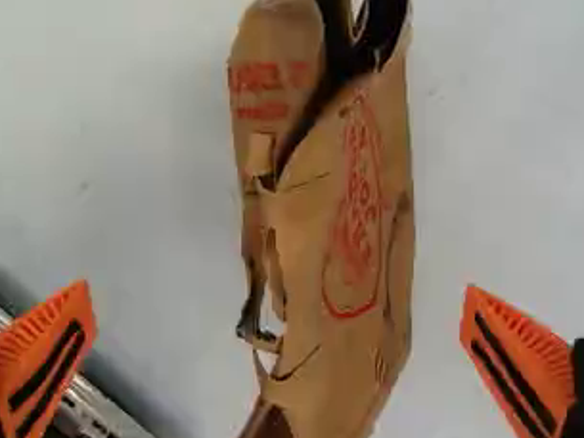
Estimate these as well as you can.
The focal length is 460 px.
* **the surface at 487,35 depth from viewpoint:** 49.7 centimeters.
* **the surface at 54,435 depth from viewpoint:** 53.5 centimeters.
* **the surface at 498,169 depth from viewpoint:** 54.8 centimeters.
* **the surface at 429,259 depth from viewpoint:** 58.3 centimeters.
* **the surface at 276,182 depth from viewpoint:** 21.9 centimeters.
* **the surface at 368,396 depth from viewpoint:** 37.5 centimeters.
